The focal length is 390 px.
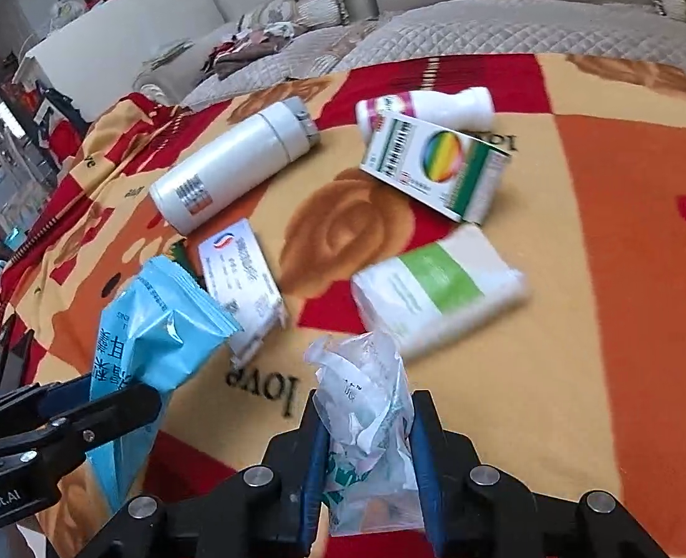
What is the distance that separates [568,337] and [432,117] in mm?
198

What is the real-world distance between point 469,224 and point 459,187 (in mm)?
24

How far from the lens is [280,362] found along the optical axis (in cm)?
21.8

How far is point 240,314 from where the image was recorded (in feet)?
0.746

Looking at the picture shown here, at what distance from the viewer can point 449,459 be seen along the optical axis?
0.265ft

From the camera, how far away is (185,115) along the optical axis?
686 mm

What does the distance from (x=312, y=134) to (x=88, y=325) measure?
0.298 metres

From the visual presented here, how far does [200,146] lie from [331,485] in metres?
0.552

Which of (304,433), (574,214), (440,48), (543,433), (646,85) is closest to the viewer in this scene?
(304,433)

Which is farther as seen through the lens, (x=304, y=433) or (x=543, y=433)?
(x=543, y=433)

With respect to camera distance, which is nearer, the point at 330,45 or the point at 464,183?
the point at 464,183

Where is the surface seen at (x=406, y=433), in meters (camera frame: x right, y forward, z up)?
(0.017, 0.099, -0.042)

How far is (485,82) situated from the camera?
0.360m

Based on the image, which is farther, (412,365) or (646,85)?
(646,85)

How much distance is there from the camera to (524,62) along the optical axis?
37.1cm

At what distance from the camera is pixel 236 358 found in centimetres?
21.9

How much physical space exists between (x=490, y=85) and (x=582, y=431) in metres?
0.355

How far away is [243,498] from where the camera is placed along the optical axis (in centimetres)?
6.8

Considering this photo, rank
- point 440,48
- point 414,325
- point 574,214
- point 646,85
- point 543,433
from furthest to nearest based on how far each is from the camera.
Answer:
1. point 440,48
2. point 646,85
3. point 574,214
4. point 414,325
5. point 543,433

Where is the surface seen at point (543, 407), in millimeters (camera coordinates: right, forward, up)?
(88, 146, -56)

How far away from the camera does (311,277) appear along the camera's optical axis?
0.254 metres

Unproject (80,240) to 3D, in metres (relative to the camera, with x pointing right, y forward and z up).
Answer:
(-0.419, 0.511, 0.068)

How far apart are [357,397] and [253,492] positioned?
0.043 metres
